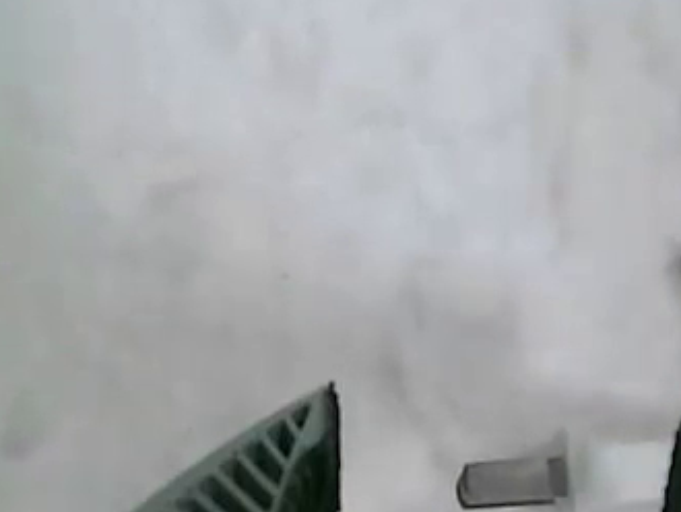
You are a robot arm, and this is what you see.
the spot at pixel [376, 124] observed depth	0.165 m
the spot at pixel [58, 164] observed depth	0.174 m
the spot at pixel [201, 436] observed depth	0.164 m
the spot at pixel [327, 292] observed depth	0.163 m
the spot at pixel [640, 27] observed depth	0.160 m
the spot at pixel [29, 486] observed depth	0.168 m
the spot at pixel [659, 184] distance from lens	0.156 m
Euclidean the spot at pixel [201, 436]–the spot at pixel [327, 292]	0.033 m
